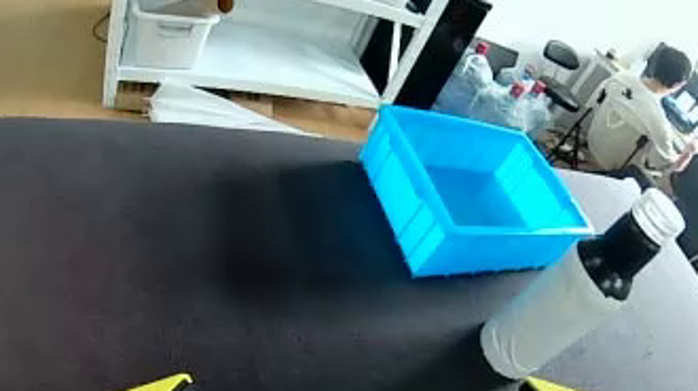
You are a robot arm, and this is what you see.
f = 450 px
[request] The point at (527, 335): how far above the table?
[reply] 4.9 centimetres
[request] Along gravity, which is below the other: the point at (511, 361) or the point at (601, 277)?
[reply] the point at (511, 361)
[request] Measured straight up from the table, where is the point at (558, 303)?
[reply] 9.2 centimetres
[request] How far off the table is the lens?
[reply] 27.6 centimetres
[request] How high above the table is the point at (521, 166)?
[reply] 4.9 centimetres
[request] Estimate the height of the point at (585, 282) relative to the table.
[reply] 12.1 centimetres
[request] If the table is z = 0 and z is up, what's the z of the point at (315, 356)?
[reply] 0.0 centimetres
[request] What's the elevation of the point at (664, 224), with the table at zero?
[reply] 19.0 centimetres
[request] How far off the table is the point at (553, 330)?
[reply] 7.1 centimetres
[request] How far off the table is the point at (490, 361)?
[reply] 0.0 centimetres
